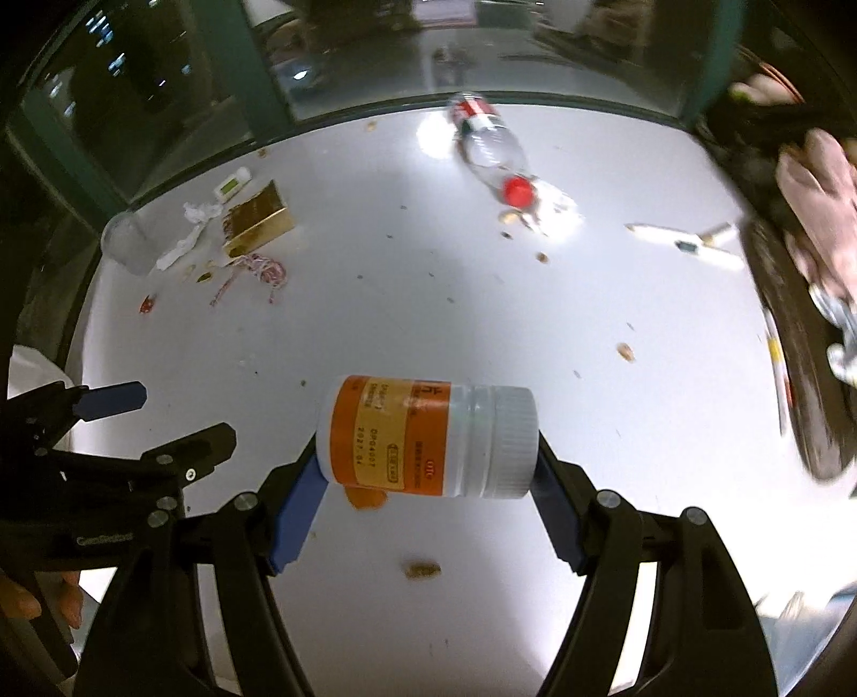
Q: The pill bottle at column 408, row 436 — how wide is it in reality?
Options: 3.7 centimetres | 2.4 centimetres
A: 3.7 centimetres
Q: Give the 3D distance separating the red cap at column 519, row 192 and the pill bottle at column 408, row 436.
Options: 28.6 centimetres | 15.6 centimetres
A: 28.6 centimetres
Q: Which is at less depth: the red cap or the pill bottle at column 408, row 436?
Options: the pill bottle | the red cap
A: the pill bottle
